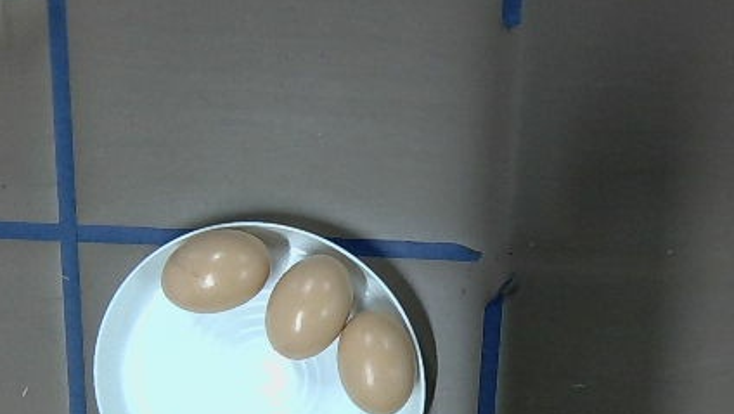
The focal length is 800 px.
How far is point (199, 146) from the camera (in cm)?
42.9
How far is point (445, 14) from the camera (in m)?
0.410
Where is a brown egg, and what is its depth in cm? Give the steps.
Pixel: (220, 267)
Edge pixels: (163, 271), (269, 271)
Size in the image = 269 - 163 = 106 px
Actual size ≈ 5.3 cm
Distance from the camera = focal length · actual size / size in the image = 800 · 5.3 / 106 = 40.0 cm
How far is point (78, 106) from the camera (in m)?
0.426
